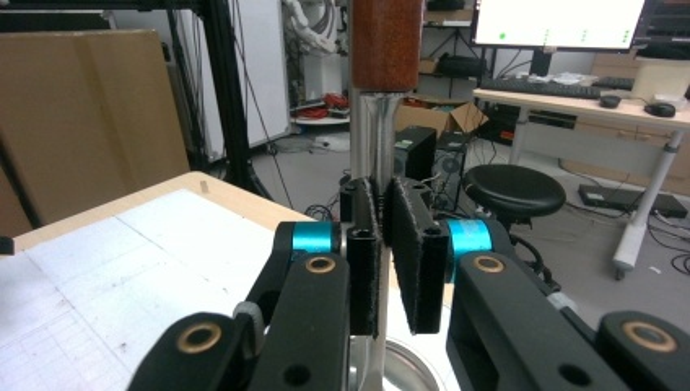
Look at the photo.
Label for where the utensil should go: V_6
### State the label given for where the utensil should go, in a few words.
V_6

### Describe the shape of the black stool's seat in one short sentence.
The stool's seat is round.

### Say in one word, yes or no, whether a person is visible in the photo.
No

### whether the surface at (119,48) is farther from the viewer than the surface at (305,44)
True or false?
False

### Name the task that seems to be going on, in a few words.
Gripping a metal utensil

### When you look at this picture and think about how far things are from the camera, which would you say is nearer, the surface at (575,61) or the surface at (78,67)?
Should be the surface at (78,67).

### how far away is the surface at (199,65) from the camera in this shot
Somewhere near 1.42 m.

### I want the depth gap: how far behind the monitor at (558,23) is the surface at (246,33)?
1.01 m more distance.

